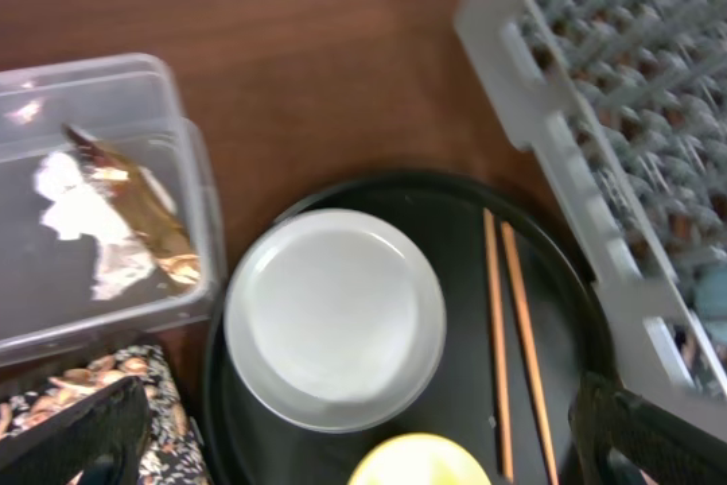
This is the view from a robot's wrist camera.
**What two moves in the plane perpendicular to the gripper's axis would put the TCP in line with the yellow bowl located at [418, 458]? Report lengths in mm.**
45 mm right; 242 mm down

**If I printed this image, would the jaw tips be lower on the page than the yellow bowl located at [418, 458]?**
no

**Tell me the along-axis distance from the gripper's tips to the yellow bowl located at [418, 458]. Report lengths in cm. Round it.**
17 cm

